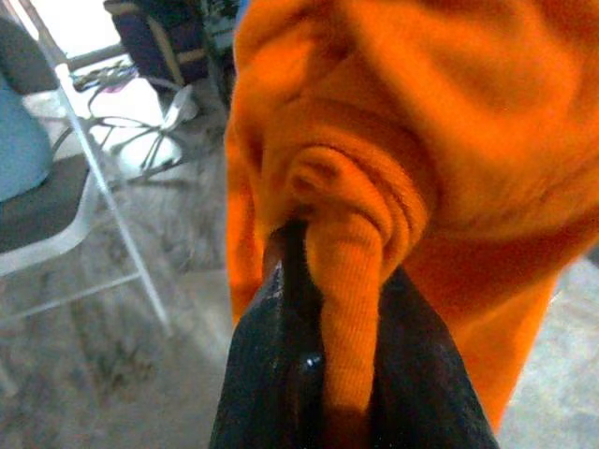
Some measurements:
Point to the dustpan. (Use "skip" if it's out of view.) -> skip
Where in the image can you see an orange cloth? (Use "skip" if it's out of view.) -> (393, 139)
